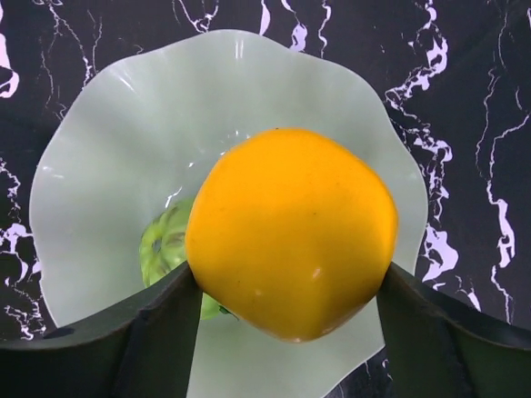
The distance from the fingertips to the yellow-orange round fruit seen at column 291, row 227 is 4 centimetres.
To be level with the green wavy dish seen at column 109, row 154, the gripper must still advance 9 centimetres.
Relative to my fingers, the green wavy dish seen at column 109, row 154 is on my left.
